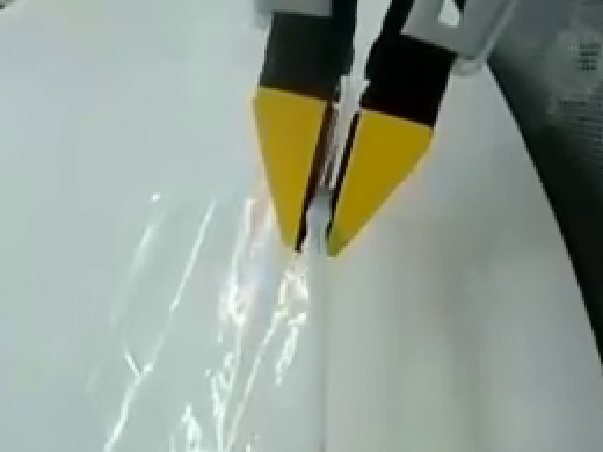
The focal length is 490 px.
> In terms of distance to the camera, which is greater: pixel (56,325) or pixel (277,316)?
Pixel (56,325).
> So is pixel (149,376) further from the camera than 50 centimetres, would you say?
No.
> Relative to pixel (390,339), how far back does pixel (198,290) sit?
Approx. 4.6 centimetres.
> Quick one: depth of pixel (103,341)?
Approx. 27.0 centimetres.
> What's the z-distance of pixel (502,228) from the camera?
Approx. 23.5 centimetres.
